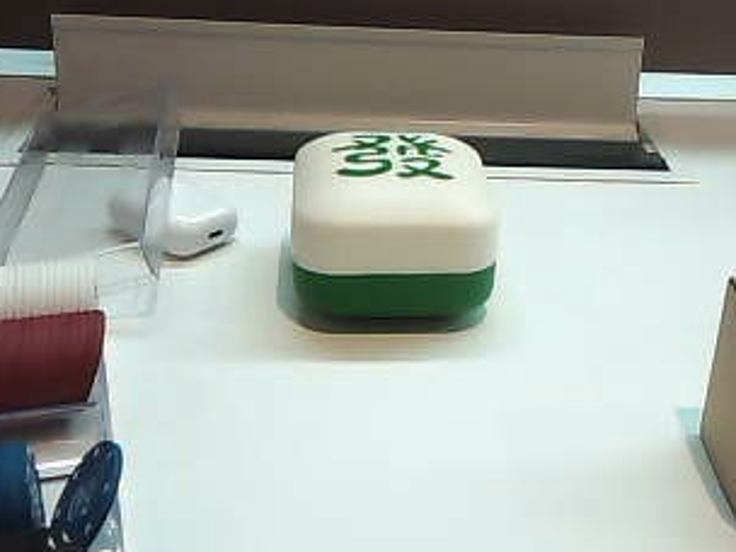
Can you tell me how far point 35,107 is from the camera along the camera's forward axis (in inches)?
27.54

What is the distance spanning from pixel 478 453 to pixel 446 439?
1.4 cm

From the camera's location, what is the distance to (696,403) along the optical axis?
16.42 inches

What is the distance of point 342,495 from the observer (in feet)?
1.201

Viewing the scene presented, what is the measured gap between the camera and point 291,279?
50.5 cm

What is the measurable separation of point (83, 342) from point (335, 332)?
0.113m

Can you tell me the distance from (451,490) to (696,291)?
0.191 m

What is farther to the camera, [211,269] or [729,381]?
[211,269]

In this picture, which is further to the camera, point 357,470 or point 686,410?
point 686,410

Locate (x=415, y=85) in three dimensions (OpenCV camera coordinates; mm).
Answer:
(30, -119, 694)

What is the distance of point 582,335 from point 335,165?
0.417ft

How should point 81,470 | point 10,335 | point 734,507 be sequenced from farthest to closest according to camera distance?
point 10,335
point 734,507
point 81,470

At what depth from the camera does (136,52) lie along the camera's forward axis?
689 mm

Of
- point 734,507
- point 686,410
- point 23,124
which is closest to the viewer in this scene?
point 734,507

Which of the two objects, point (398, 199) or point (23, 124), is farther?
point (23, 124)

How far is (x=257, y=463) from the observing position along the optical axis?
1.250 ft

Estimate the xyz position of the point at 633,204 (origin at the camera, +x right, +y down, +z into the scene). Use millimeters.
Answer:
(144, -39, 588)

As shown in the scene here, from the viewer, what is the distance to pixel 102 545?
1.067 ft

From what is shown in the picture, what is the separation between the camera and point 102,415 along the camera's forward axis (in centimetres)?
39.6

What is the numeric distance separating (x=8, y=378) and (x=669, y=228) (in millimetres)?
338

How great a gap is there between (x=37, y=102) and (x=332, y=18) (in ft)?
0.624

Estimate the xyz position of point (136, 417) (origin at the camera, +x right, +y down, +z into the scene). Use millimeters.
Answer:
(-83, 51, 406)

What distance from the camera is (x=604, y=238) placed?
1.801 ft
